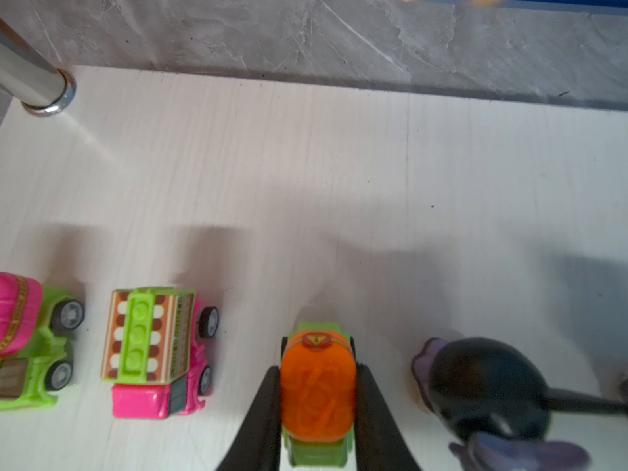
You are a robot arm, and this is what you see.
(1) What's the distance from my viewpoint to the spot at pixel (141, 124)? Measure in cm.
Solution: Close to 15.3 cm.
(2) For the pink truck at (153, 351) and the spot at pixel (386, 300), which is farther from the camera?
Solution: The more distant is the spot at pixel (386, 300).
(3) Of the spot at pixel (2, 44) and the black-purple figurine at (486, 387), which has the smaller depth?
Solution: Pretty sure it's the black-purple figurine at (486, 387).
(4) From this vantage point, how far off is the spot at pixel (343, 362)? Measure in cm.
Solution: About 8.3 cm from the camera.
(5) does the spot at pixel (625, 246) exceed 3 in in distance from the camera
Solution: yep
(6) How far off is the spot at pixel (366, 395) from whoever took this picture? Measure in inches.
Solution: Estimated at 3.1 in.
